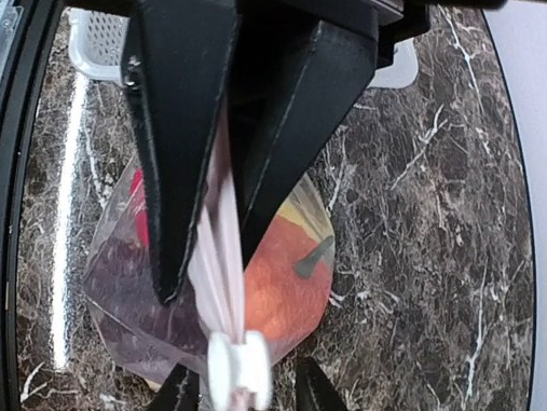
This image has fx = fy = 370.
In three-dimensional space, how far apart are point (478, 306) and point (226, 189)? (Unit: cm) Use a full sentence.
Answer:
Point (478, 306) and point (226, 189) are 49.0 cm apart.
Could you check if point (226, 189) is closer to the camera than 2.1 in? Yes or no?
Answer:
No
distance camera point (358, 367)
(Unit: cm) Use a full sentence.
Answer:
Point (358, 367) lies at roughly 39.1 cm from the camera.
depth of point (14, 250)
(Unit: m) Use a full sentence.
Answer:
Point (14, 250) has a depth from the camera of 0.318 m.
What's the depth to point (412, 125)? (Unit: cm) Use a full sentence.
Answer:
Along the camera's viewing axis, point (412, 125) is 46.8 cm out.
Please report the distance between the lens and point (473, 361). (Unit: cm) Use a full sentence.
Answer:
From where the picture was taken, point (473, 361) is about 43.2 cm away.
